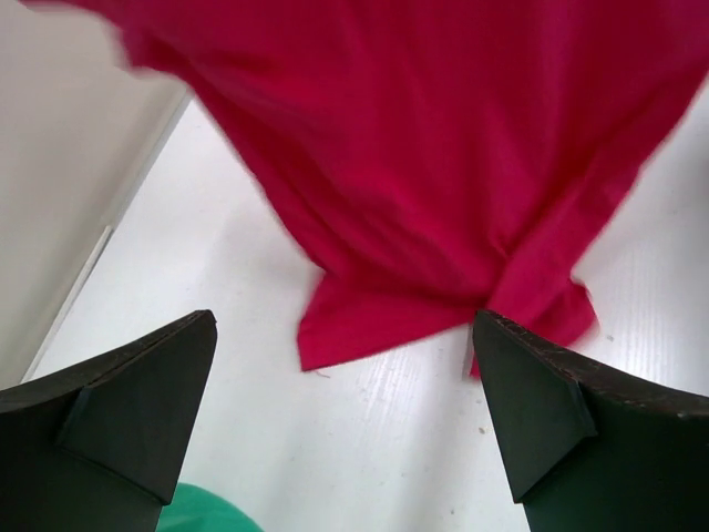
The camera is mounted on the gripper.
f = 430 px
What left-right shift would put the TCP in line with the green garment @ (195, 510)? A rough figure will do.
14 cm left
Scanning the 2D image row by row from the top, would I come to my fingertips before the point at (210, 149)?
no
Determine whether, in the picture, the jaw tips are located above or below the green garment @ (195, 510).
above
